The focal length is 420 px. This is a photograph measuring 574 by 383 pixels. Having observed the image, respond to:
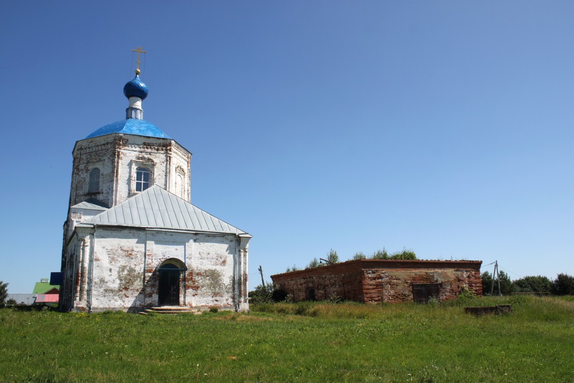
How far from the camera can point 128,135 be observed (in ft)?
73.0

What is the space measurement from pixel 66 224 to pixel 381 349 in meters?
20.2

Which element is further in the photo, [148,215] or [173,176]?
[173,176]

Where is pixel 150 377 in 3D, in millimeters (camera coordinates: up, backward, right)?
(-2669, -6047, -1955)

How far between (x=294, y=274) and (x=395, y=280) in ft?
21.9

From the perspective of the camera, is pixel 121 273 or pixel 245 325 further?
pixel 121 273

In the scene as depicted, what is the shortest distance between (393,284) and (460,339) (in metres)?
9.36

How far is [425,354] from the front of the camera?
775cm

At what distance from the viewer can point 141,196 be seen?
19.7 meters

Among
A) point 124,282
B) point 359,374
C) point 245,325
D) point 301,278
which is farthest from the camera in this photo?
point 301,278

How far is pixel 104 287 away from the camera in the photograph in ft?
53.7

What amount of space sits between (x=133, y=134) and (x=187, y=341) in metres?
16.2

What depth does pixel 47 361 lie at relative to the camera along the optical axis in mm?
6598

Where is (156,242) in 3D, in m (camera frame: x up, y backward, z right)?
(-2.16, -17.72, -5.49)

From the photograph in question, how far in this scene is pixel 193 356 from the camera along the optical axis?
7.39 metres

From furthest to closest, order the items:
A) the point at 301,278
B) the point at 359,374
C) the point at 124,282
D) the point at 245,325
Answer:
the point at 301,278
the point at 124,282
the point at 245,325
the point at 359,374

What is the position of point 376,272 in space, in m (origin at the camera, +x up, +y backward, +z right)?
(-3.49, -18.20, 3.86)

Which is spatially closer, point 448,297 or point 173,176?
point 448,297

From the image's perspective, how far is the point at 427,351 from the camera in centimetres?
800

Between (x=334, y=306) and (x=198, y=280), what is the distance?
6.04 metres

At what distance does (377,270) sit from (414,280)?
1.92 metres

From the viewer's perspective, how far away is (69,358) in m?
6.90

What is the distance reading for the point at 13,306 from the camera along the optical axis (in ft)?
66.6
